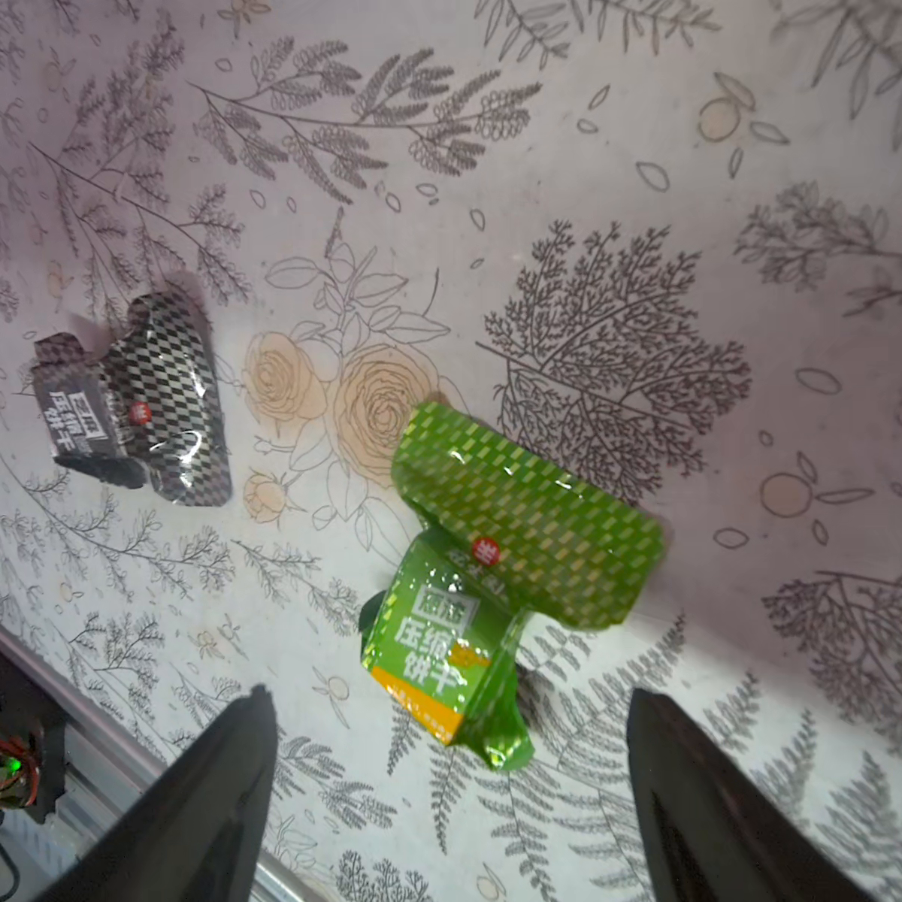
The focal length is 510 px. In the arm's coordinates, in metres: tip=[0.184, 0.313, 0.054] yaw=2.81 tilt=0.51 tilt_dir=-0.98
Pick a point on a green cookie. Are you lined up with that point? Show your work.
Green cookie: at (513, 561)
Spot straight below the gripper: (495, 654)
Offset right in the image ≈ 0.001 m
Offset up in the image ≈ 0.018 m
Image right, in the arm's axes = (cos(yaw), sin(yaw)) = (cos(2.81), sin(2.81)) = (-0.946, 0.326)
Image up, in the arm's axes = (-sin(yaw), cos(yaw)) = (-0.326, -0.946)
Move = offset right * image right + offset up * image up = 0.001 * (-0.946, 0.326) + 0.018 * (-0.326, -0.946) = (-0.007, -0.017) m
Target = tip + move = (0.184, 0.313) + (-0.007, -0.017) = (0.177, 0.296) m
Length of the move = sqrt((-0.007)^2 + (-0.017)^2) = 0.018 m
Lined up (within 0.02 m)? 0.018 < 0.02, so yes
